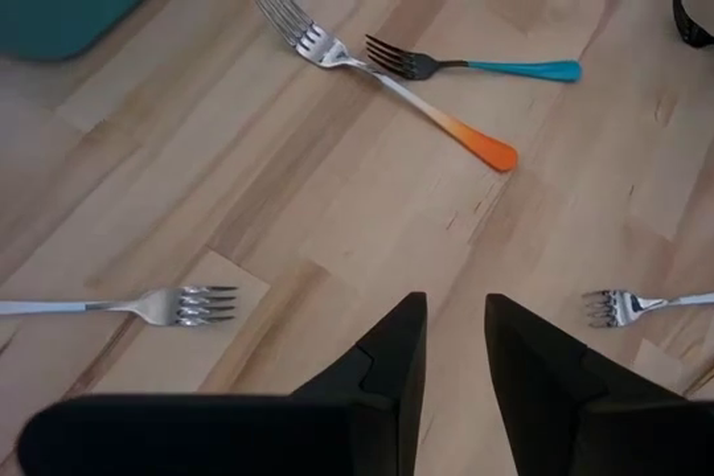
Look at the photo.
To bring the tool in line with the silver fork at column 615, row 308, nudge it right.
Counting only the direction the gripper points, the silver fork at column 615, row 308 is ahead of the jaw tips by 0.168 m.
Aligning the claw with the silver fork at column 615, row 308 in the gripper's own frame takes 0.124 m to the right and 0.090 m down.
